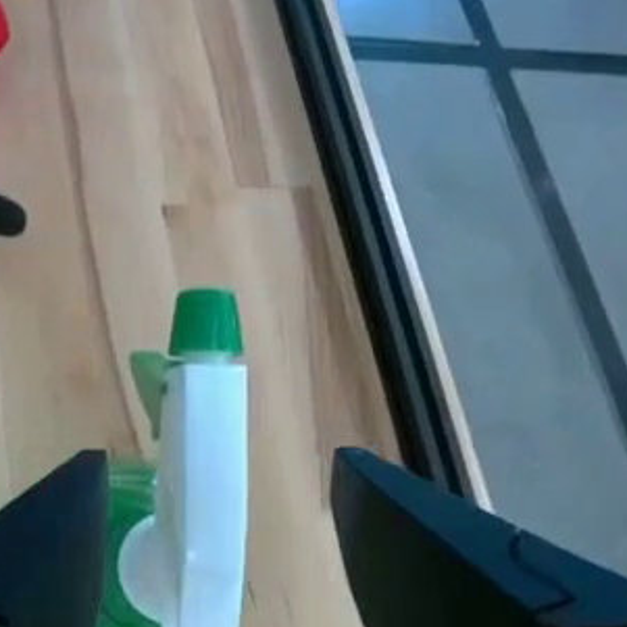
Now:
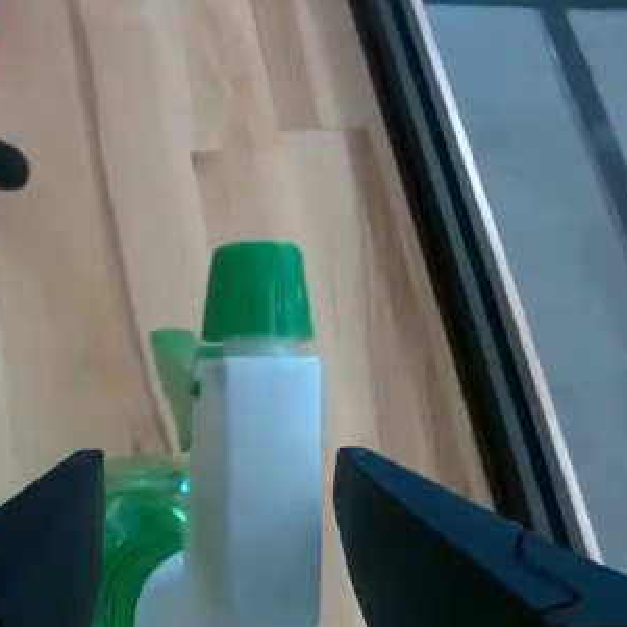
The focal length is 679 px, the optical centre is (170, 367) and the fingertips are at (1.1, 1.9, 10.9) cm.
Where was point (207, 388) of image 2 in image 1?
[172, 391]
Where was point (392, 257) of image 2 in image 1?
[332, 297]
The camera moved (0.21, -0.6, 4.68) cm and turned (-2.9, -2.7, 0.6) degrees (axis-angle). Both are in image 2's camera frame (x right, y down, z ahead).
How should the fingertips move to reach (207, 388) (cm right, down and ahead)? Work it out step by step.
In image 1: (172, 391)
Lens distortion: small
Corrected for the turn = (172, 391) rotated by (2.9, 2.7, -0.6) degrees = (204, 356)
Shift in y = 356 - 388 = -32 px
Pixels from centre = 356 - 367 = -11 px
Depth = (focal length · move down - pixels from centre · move ahead) / shift = (679 · (-0.6) - (-11) · 4.68) / (-32) = (-407.4 - (-51.48)) / (-32) = -355.92 / (-32) = 11.1 cm
Right of the camera = (x - centre x) · depth / focal length = (207 - 170) · 11.1 / 679 = 0.6 cm
Down from the camera = (y - centre y) · depth / focal length = (388 - 367) · 11.1 / 679 = 0.3 cm
Offset = (right, down, depth) - fingertips = (0.6, 0.3, 11.1) - (1.1, 1.9, 10.9) = (-0.5, -1.6, 0.2) cm
Would the fingertips close on that exact spot? maybe
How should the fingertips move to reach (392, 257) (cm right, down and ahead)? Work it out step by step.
In image 1: (332, 297)
Lens distortion: small
Corrected for the turn = (332, 297) rotated by (2.9, 2.7, -0.6) degrees = (366, 259)
Shift in x = 366 - 392 = -26 px
Pixels from centre = 366 - 170 = 196 px
Depth = (focal length · move right - pixels from centre · move ahead) / shift = (679 · 0.21 - 196 · 4.68) / (-26) = (142.59 - 917.28) / (-26) = -774.69 / (-26) = 29.8 cm
Right of the camera = (x - centre x) · depth / focal length = (392 - 170) · 29.8 / 679 = 9.7 cm
Down from the camera = (y - centre y) · depth / focal length = (257 - 367) · 29.8 / 679 = -4.8 cm
Offset = (right, down, depth) - fingertips = (9.7, -4.8, 29.8) - (1.1, 1.9, 10.9) = (8.6, -6.7, 18.9) cm
Would the fingertips close on that exact spot? no
